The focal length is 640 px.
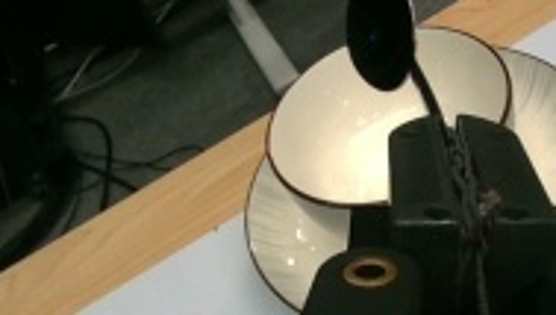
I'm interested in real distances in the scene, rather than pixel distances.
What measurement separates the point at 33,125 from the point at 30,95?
20.0 cm

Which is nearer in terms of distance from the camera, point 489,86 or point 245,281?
point 489,86

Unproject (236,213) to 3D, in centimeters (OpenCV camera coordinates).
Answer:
(-2.4, 3.5, 41.2)

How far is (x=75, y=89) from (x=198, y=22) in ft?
1.307

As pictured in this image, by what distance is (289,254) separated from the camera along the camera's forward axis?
316mm

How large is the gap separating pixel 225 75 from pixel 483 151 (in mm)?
1613

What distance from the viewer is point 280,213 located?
33.2 centimetres

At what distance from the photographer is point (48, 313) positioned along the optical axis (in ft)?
1.382

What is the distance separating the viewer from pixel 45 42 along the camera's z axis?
203.2 cm

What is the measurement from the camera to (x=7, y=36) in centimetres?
180.9

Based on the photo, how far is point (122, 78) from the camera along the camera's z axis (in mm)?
1883

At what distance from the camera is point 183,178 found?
45.7 cm

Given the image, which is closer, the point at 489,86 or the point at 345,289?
the point at 345,289

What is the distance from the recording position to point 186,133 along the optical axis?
1.583m

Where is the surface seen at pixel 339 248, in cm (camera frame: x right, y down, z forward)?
(3.2, 4.5, 31.9)

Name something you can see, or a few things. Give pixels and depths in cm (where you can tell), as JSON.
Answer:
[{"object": "white bowl", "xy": [354, 128], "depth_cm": 32.6}, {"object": "black spoon", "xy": [383, 30]}]

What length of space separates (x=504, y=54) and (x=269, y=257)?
0.164 metres

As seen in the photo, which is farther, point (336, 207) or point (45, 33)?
point (45, 33)
